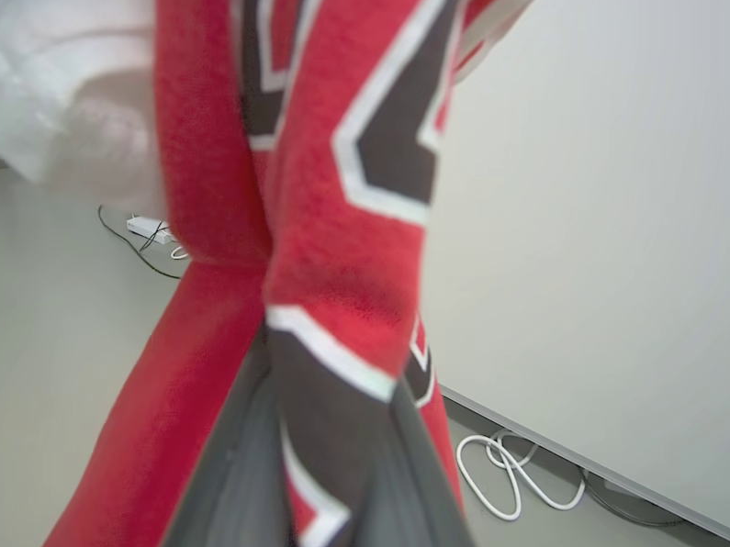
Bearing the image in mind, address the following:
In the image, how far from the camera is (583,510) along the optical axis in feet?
2.379

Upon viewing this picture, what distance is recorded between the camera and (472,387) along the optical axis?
80.1 centimetres

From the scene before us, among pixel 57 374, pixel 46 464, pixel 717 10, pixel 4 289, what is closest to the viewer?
pixel 717 10

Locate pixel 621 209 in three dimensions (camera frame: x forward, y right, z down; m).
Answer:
(0.573, 0.313, -0.079)

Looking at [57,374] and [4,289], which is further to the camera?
[4,289]

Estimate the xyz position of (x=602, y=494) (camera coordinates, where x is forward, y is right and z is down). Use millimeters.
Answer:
(748, 374, 349)

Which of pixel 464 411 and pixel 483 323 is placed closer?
pixel 483 323

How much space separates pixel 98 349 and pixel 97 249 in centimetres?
57.5

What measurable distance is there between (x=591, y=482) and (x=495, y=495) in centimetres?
16.3

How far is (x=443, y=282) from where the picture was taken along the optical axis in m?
0.763

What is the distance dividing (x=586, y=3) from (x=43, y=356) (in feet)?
3.787

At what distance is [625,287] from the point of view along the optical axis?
0.602m

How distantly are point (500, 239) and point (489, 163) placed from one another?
0.365 feet

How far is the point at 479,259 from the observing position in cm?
71.0

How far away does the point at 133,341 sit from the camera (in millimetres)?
993

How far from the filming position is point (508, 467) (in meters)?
0.784

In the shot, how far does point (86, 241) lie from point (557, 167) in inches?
57.84

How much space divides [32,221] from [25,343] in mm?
876

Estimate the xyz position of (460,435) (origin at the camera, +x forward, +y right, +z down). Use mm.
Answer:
(839, 169, 291)

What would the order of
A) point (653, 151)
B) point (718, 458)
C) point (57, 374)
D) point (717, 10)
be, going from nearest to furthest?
1. point (717, 10)
2. point (653, 151)
3. point (718, 458)
4. point (57, 374)

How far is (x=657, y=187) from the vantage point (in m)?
0.543

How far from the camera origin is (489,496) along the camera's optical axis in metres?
0.733

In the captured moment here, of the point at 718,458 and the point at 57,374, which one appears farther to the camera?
the point at 57,374
